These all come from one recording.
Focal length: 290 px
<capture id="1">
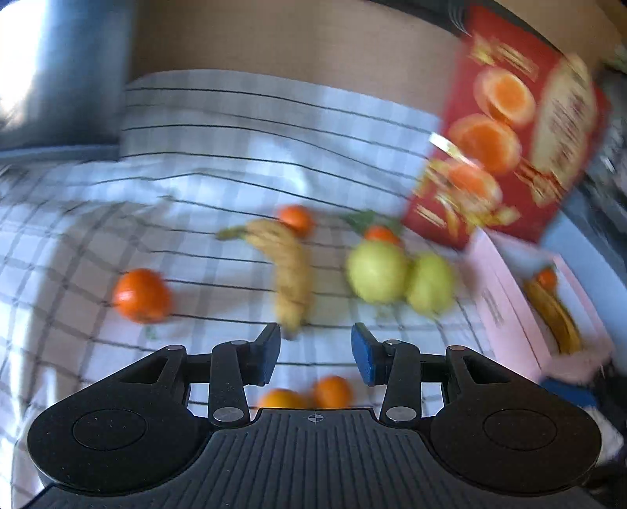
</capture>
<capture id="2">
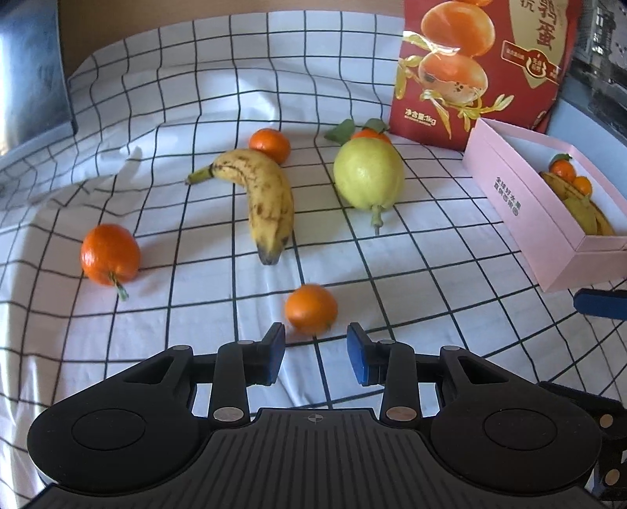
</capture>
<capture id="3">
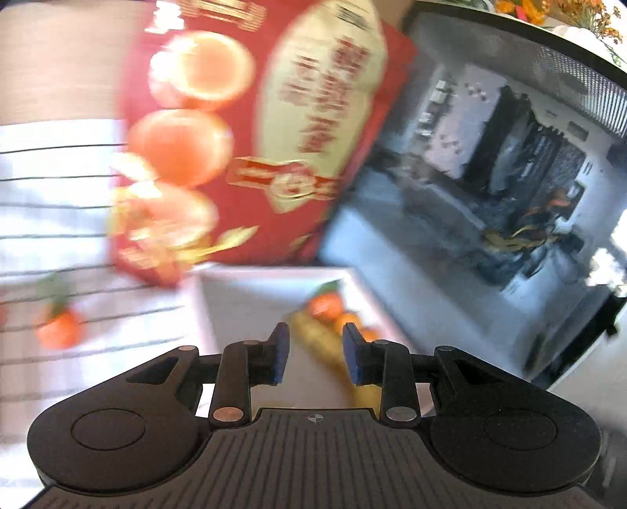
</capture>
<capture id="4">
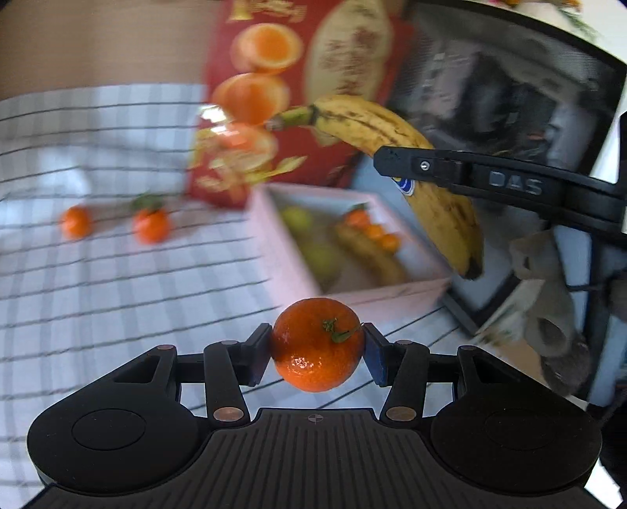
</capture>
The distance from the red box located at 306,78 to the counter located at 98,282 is 34 cm.
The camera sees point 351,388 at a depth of 26 cm.
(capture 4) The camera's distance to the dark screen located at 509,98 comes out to 34 cm.
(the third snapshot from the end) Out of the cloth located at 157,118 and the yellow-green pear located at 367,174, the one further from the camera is the cloth.
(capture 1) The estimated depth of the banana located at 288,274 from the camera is 26 cm.
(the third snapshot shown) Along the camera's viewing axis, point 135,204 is 24 cm out.
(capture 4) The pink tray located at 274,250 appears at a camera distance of 31 cm.
